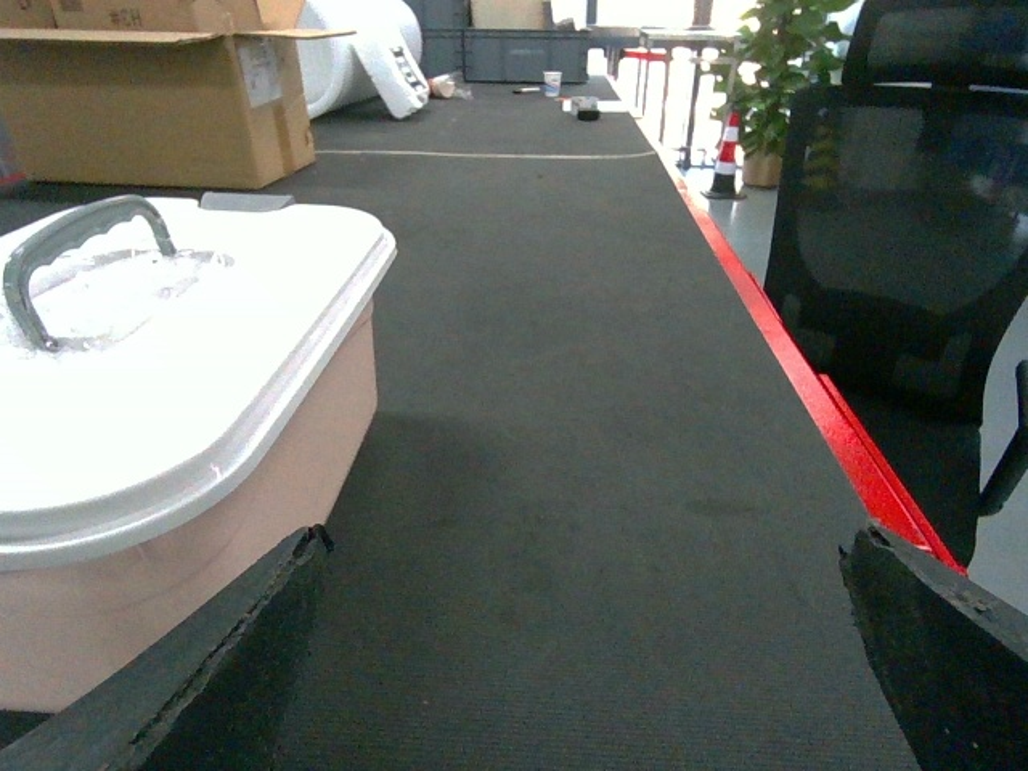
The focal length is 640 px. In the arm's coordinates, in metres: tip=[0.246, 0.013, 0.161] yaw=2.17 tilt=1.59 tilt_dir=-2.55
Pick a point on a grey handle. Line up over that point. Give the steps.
Grey handle: pixel (73, 241)
Where the gripper would land: below the picture
Gap right in the picture ≈ -0.242 m
Gap up in the picture ≈ 0.244 m
Picture right, in the arm's axes = (cos(yaw), sin(yaw)) = (cos(2.17), sin(2.17)) = (-0.564, 0.826)
Picture up, in the arm's axes = (-sin(yaw), cos(yaw)) = (-0.826, -0.564)
Move = gap right × picture right + gap up × picture up = -0.242 × (-0.564, 0.826) + 0.244 × (-0.826, -0.564) = (-0.065, -0.338) m
Target = tip + move = (0.246, 0.013) + (-0.065, -0.338) = (0.181, -0.325) m
Distance to move = √((-0.065)² + (-0.338)²) = 0.344 m
Already lined up (within 0.02 m)? 0.344 ≥ 0.02, so no
